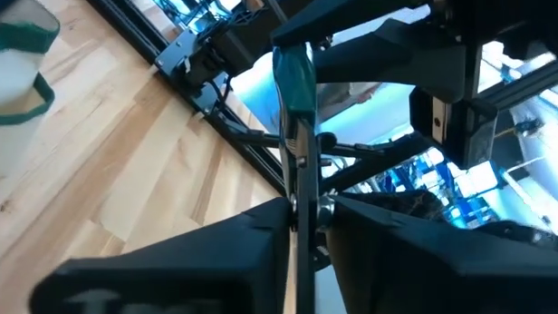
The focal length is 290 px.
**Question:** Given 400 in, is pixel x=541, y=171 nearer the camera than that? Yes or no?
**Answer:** Yes.

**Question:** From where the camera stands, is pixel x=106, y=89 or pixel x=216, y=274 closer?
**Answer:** Pixel x=216, y=274.

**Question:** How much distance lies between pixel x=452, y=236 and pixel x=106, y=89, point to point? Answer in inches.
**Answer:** 17.0 in.

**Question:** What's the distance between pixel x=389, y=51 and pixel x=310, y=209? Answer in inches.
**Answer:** 3.2 in.

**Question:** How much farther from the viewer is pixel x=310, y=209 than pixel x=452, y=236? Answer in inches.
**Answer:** 1.2 in.

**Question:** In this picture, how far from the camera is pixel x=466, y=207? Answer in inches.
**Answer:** 202.2 in.

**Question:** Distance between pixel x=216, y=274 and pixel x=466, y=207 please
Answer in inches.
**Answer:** 242.2 in.

